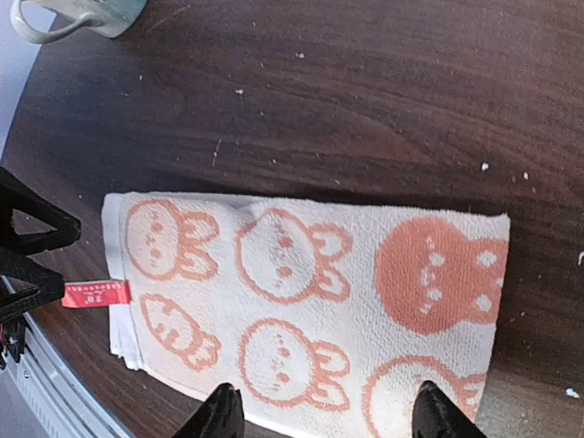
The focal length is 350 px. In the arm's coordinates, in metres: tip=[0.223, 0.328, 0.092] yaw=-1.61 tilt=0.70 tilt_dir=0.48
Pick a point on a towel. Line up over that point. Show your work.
Towel: at (325, 308)
Where the gripper would land: (379, 356)
Error right in the picture ≈ -0.026 m
Error up in the picture ≈ 0.022 m
Picture right, in the arm's axes = (cos(yaw), sin(yaw)) = (cos(-1.61), sin(-1.61)) = (-0.039, -0.999)
Picture up, in the arm's axes = (-sin(yaw), cos(yaw)) = (0.999, -0.039)
Move = error right · picture right + error up · picture up = -0.026 · (-0.039, -0.999) + 0.022 · (0.999, -0.039) = (0.023, 0.025) m
Goal = tip + move = (0.223, 0.328) + (0.023, 0.025) = (0.246, 0.353) m
Distance to move = √(0.023² + 0.025²) = 0.034 m
Already lined up (within 0.02 m)? 0.034 ≥ 0.02, so no
